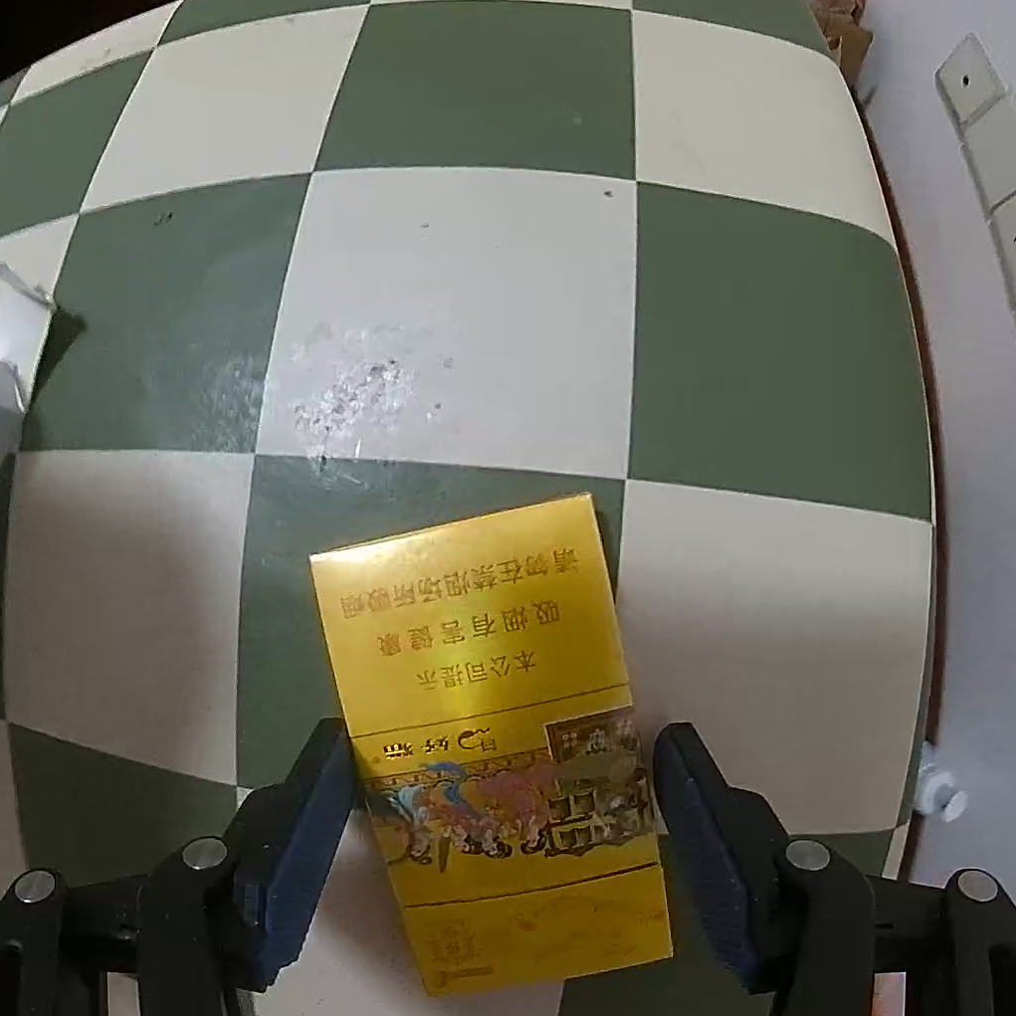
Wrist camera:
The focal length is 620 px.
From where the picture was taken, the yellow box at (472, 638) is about 11.9 cm away.
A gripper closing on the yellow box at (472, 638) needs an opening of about 5.6 cm.
